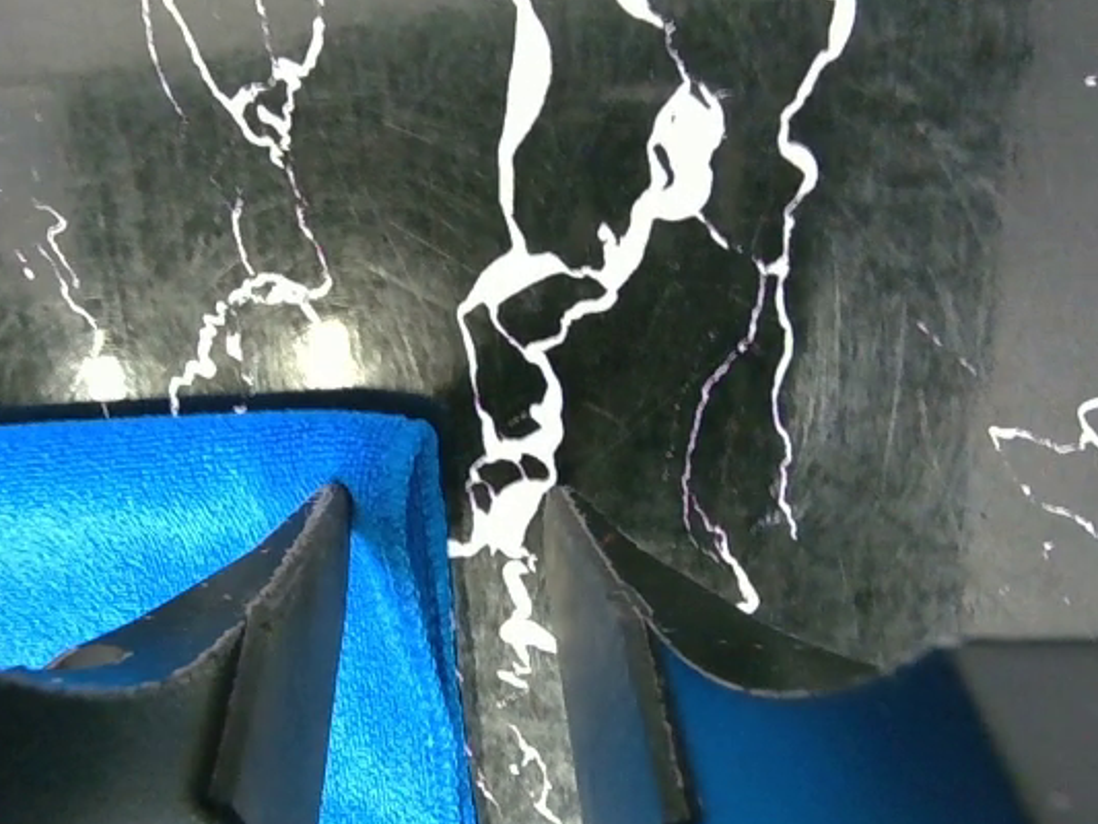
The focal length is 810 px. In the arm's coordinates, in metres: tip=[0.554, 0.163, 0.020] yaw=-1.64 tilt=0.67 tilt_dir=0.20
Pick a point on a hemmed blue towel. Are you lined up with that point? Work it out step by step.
Hemmed blue towel: at (15, 542)
Spot straight below the gripper: (453, 495)
Offset right in the picture ≈ -0.096 m
Offset up in the picture ≈ -0.016 m
Picture right, in the arm's axes = (cos(yaw), sin(yaw)) = (cos(-1.64), sin(-1.64)) = (-0.069, -0.998)
Picture up, in the arm's axes = (-sin(yaw), cos(yaw)) = (0.998, -0.069)
Move = offset right * picture right + offset up * picture up = -0.096 * (-0.069, -0.998) + (-0.016) * (0.998, -0.069) = (-0.009, 0.097) m
Target = tip + move = (0.554, 0.163) + (-0.009, 0.097) = (0.545, 0.260) m
Length of the move = sqrt((-0.009)^2 + 0.097^2) = 0.097 m
Lined up (within 0.02 m)? 0.097 >= 0.02, so no
